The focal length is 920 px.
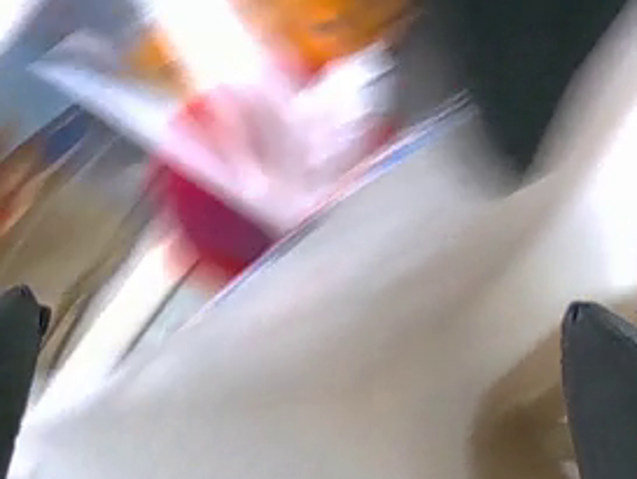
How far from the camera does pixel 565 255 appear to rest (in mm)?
471

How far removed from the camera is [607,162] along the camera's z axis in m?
0.464

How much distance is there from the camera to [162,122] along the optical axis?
420mm

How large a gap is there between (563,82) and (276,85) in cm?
25.3

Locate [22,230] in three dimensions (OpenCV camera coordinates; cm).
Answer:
(-18.1, -0.6, 56.2)

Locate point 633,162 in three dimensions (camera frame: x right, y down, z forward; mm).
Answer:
(161, -39, 462)

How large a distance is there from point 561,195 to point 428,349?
4.25 inches

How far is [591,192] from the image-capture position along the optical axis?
18.39 inches

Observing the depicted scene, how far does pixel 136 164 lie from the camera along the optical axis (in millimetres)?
554

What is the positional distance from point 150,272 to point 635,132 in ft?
0.966

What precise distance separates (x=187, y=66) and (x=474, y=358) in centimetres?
21.2

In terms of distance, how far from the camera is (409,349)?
1.618 feet

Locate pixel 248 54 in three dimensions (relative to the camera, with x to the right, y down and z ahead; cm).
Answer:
(-3.1, -8.2, 40.6)

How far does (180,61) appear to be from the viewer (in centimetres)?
40.9

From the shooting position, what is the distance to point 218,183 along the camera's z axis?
16.82 inches

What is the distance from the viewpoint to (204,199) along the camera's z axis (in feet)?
1.402
